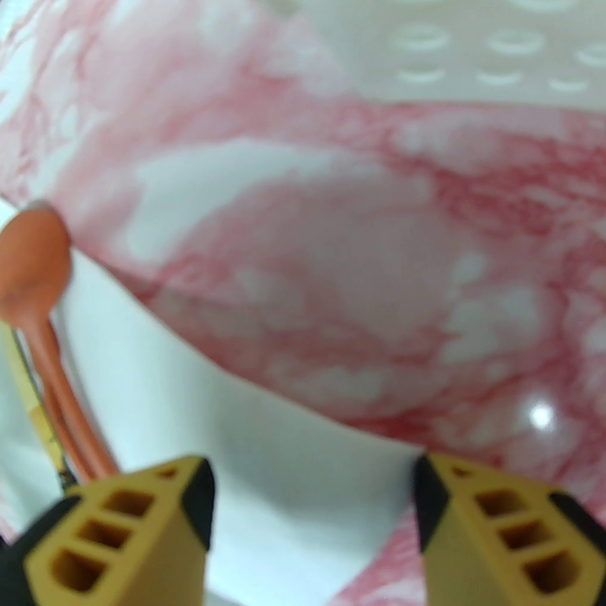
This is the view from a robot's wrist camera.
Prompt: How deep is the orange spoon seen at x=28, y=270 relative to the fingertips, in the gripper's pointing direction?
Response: About 1.6 inches.

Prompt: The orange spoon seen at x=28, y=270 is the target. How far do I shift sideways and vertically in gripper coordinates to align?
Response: 3.9 inches left and 1.6 inches up.

